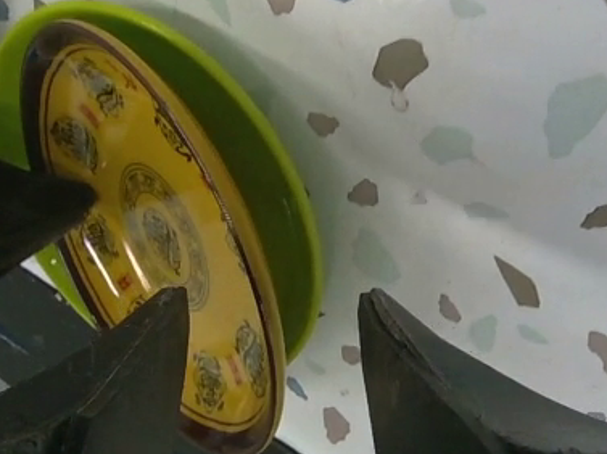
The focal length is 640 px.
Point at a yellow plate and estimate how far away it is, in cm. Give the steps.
Pixel: (105, 123)
Endpoints: (50, 24), (261, 447)
Apparent span = √((261 - 50)² + (447 - 24)²) = 473 px
Actual span ≈ 14.6 cm
Depth = focal length · actual span / apparent span = 640 · 14.6 / 473 = 19.8 cm
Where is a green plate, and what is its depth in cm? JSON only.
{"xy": [258, 163], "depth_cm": 17.9}
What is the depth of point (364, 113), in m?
0.178
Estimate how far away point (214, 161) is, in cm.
15.5
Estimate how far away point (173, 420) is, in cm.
12.6
